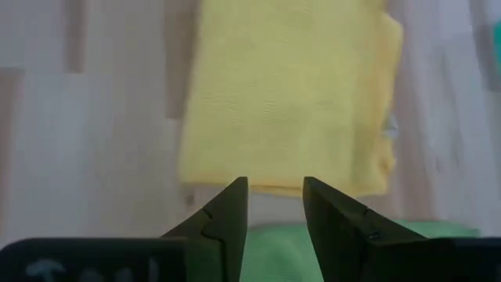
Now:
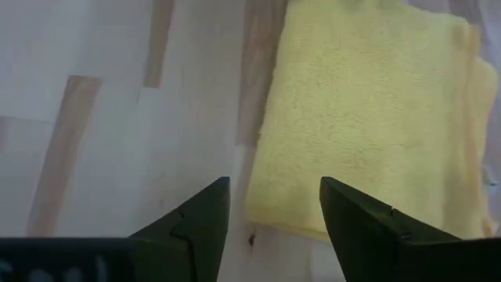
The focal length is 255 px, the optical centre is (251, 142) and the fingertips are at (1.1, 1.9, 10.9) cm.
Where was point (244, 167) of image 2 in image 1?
[177, 136]
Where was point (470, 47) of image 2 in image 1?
[378, 4]
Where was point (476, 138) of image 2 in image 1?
[381, 91]
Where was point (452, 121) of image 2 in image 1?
[361, 77]
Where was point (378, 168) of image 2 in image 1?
[297, 126]
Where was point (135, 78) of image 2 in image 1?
[58, 66]
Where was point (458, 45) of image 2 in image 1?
[366, 4]
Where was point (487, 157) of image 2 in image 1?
[393, 106]
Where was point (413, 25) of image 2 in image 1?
out of view
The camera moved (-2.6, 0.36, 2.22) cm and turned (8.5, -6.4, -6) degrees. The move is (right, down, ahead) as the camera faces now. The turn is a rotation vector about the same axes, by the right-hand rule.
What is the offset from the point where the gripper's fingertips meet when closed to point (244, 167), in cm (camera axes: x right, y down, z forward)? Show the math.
Match in image 1: (177, 136)
Lens distortion: small
With the camera's turn undone = (177, 136) rotated by (-8.5, 6.4, 6) degrees = (206, 168)
Shift in x = 206 - 244 = -38 px
Pixels from centre = 206 - 251 = -45 px
Depth = (focal length · move right - pixels from centre · move ahead) / shift = (255 · (-2.6) - (-45) · 2.22) / (-38) = (-663 - (-99.9)) / (-38) = -563.1 / (-38) = 14.8 cm
Right of the camera = (x - centre x) · depth / focal length = (244 - 251) · 14.8 / 255 = -0.4 cm
Down from the camera = (y - centre y) · depth / focal length = (167 - 142) · 14.8 / 255 = 1.5 cm
From the fingertips = (right, down, depth) - fingertips = (-0.4, 1.5, 14.8) - (1.1, 1.9, 10.9) = (-1.5, -0.4, 3.9) cm
Would closing now pinch that exact spot? no
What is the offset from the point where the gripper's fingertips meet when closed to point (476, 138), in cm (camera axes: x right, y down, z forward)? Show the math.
Match in image 1: (381, 91)
Lens distortion: small
With the camera's turn undone = (381, 91) rotated by (-8.5, 6.4, 6) degrees = (420, 143)
Shift in x = 420 - 476 = -56 px
Pixels from centre = 420 - 251 = 169 px
Depth = (focal length · move right - pixels from centre · move ahead) / shift = (255 · (-2.6) - 169 · 2.22) / (-56) = (-663 - 375.18) / (-56) = -1038.18 / (-56) = 18.5 cm
Right of the camera ≈ 16.5 cm
Down from the camera ≈ -0.3 cm
From the fingertips = (right, down, depth) - fingertips = (16.5, -0.3, 18.5) - (1.1, 1.9, 10.9) = (15.4, -2.2, 7.6) cm
Would closing now pinch that exact spot? no
